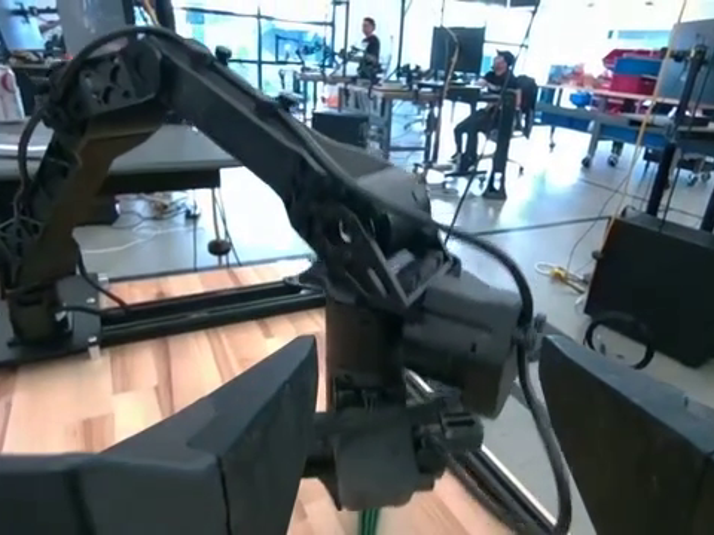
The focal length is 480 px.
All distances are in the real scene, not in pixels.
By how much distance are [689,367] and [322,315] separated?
2100 mm

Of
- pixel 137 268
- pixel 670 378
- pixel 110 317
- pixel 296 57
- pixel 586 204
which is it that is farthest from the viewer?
pixel 296 57

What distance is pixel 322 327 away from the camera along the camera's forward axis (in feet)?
2.31

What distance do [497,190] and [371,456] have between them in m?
4.49

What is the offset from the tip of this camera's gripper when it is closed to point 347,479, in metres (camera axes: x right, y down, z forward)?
(-0.024, 0.113, 0.193)

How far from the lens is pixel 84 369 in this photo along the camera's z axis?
59.0 cm

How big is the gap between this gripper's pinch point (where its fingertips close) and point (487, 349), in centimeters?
17.8

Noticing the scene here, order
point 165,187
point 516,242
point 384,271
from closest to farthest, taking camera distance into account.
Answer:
point 384,271 → point 165,187 → point 516,242

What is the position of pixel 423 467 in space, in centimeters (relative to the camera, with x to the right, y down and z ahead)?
(4.3, 12.8, 30.5)

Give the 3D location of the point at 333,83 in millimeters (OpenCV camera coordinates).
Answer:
(-232, -1924, 5083)

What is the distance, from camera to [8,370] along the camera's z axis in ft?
1.90

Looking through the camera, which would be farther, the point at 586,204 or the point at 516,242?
the point at 586,204

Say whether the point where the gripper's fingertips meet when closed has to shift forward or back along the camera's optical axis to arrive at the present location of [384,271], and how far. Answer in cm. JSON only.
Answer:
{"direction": "forward", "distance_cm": 17.3}

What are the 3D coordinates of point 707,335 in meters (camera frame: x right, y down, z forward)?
(1.548, 0.299, 2.014)

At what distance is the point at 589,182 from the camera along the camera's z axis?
197.15 inches

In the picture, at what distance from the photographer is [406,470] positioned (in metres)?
0.30

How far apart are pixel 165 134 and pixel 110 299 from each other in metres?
0.61

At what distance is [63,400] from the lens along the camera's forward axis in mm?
539

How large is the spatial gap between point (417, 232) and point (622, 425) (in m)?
0.23

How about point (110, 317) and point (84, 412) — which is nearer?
point (84, 412)

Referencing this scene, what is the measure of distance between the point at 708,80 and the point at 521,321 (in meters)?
2.91

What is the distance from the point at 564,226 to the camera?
384.4cm

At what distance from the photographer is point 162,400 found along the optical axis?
548 mm

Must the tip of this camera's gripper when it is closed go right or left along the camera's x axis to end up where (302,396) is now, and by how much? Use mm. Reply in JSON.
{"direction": "left", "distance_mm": 28}

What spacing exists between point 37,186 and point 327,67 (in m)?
5.07

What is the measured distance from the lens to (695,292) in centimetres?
202.2

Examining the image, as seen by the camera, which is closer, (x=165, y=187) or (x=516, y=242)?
(x=165, y=187)
